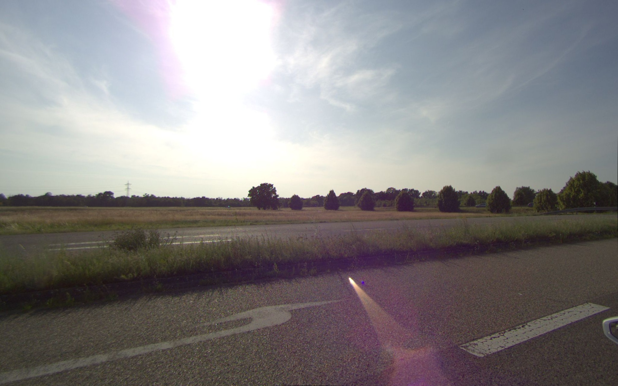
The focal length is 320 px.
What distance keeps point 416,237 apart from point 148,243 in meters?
6.57

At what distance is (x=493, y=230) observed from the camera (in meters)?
9.92

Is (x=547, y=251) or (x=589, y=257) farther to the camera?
(x=547, y=251)

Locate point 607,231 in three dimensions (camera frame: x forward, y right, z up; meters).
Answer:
(13.55, 12.65, -1.50)

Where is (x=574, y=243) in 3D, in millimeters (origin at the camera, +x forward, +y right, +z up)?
(10458, 8690, -1530)

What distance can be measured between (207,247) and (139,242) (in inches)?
69.9

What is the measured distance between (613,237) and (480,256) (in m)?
8.55

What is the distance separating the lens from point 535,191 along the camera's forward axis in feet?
262

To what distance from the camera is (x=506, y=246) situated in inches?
376

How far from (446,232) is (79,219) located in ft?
89.4

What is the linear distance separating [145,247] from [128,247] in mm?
511

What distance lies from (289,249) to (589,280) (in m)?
5.66

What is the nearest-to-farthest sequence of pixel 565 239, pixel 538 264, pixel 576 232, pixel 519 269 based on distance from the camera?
pixel 519 269 < pixel 538 264 < pixel 565 239 < pixel 576 232

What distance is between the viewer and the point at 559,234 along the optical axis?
11490mm

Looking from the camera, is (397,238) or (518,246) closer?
(397,238)

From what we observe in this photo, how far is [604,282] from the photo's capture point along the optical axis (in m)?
5.69

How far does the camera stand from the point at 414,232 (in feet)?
29.1

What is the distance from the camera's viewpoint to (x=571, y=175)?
43.0 metres

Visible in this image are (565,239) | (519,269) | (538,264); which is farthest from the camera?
(565,239)

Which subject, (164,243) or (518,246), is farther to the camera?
(518,246)

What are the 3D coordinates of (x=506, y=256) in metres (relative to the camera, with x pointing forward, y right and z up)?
(8.11, 4.99, -1.50)

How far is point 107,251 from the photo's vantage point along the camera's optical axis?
5.53 m

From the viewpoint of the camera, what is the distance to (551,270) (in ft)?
21.5
